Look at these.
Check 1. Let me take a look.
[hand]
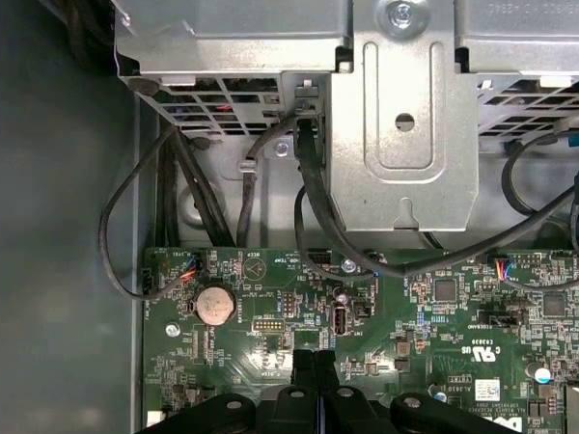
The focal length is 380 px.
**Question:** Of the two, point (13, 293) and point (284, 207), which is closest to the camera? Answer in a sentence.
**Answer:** In the comparison between point (13, 293) and point (284, 207), the closer to the camera is point (13, 293).

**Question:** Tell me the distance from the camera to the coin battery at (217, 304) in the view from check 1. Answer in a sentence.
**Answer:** Measured from the camera, the coin battery at (217, 304) in the view from check 1 is 19.9 cm away.

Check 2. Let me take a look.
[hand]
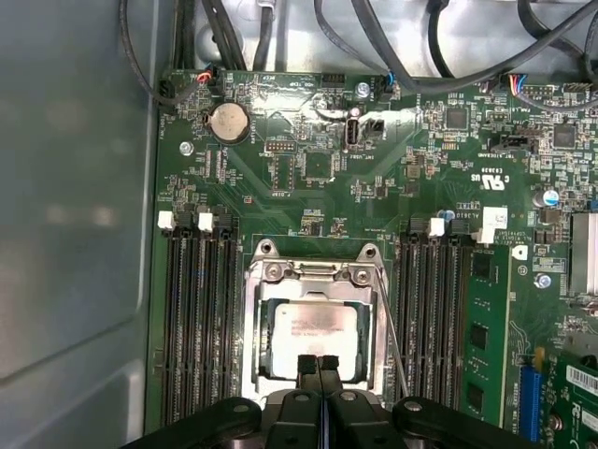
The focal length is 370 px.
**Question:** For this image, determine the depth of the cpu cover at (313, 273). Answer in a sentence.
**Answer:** Along the camera's viewing axis, the cpu cover at (313, 273) is 19.4 cm out.

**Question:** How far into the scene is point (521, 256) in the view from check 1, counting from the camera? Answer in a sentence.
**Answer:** Measured from the camera, point (521, 256) in the view from check 1 is 20.3 cm away.

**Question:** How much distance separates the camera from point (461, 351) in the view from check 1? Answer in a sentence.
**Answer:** Along the camera's viewing axis, point (461, 351) in the view from check 1 is 20.2 cm out.

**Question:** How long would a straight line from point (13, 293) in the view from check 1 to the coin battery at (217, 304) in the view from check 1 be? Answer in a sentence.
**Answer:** The direct distance between point (13, 293) in the view from check 1 and the coin battery at (217, 304) in the view from check 1 works out to 9.9 cm.

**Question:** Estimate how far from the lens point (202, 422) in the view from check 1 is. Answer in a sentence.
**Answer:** Point (202, 422) in the view from check 1 appears at a camera distance of 9.7 cm.

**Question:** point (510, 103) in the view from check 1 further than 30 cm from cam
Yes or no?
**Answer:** No.

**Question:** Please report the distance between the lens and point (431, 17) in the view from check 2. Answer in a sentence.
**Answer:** The distance between the lens and point (431, 17) in the view from check 2 is 20.6 cm.

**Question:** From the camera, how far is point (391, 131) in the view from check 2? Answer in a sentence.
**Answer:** From where the picture was taken, point (391, 131) in the view from check 2 is about 20.0 cm away.

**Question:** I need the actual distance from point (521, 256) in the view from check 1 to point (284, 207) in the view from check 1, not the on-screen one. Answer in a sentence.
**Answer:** The segment joining point (521, 256) in the view from check 1 and point (284, 207) in the view from check 1 has a length of 13.2 cm.

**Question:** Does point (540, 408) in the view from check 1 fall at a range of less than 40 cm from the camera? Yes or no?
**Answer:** Yes.

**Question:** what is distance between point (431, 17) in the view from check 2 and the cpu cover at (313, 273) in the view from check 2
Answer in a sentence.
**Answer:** In the real scene, point (431, 17) in the view from check 2 and the cpu cover at (313, 273) in the view from check 2 are separated by 15.7 cm, point to point.

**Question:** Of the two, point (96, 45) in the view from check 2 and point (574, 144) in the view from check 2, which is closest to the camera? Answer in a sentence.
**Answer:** When point (96, 45) in the view from check 2 and point (574, 144) in the view from check 2 are compared by distance to the camera, the closer is point (96, 45) in the view from check 2.

